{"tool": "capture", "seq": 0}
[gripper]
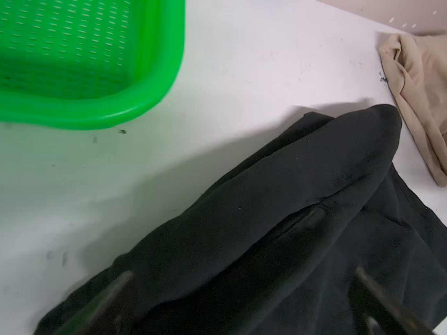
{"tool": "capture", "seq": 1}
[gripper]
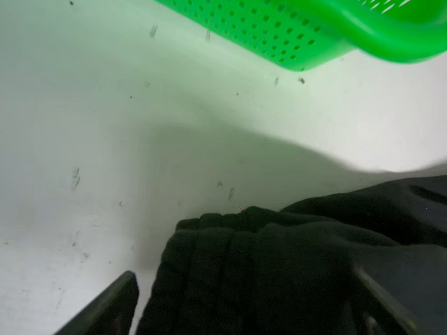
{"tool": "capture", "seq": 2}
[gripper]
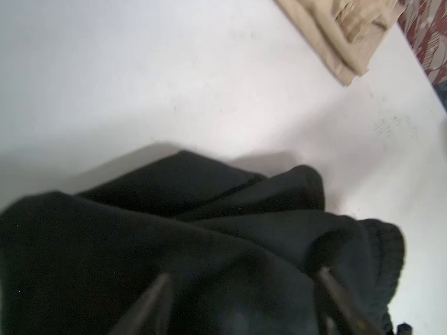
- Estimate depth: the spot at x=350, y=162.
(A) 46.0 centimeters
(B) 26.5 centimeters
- (B)
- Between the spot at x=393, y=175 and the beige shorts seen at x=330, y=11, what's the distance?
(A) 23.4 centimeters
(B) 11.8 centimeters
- (A)
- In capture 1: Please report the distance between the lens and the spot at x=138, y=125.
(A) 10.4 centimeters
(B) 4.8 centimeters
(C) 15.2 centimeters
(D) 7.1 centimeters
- (C)
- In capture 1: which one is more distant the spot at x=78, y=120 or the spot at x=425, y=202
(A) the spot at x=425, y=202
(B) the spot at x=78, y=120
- (A)
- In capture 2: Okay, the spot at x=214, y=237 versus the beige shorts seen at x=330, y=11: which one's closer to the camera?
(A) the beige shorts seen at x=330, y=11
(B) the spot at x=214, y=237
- (B)
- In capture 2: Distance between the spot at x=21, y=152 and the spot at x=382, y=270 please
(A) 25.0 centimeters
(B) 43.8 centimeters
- (A)
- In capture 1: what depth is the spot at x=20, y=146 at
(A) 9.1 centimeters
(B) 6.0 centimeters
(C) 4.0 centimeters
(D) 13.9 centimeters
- (D)
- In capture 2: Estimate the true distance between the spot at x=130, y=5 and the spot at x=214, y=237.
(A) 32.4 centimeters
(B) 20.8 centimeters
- (B)
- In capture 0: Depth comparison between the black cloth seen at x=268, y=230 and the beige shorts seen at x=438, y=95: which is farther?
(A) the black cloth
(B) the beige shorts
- (B)
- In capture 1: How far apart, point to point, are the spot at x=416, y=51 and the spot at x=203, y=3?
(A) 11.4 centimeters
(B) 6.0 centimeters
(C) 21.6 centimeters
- (A)
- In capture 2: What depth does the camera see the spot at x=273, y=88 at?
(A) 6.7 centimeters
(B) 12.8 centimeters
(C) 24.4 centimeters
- (C)
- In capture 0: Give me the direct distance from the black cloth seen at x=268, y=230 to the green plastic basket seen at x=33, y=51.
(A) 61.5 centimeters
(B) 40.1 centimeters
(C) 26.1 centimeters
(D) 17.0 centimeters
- (C)
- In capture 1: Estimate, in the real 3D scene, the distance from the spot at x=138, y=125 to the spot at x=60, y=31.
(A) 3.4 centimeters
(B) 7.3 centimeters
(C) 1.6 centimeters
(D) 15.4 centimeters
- (B)
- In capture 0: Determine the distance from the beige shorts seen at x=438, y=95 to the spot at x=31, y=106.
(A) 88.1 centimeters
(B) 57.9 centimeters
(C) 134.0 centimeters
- (B)
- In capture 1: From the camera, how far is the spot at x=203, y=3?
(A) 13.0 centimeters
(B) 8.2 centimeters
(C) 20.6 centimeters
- (A)
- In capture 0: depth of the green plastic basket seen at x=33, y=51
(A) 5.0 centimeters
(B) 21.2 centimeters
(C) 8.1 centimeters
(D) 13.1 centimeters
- (B)
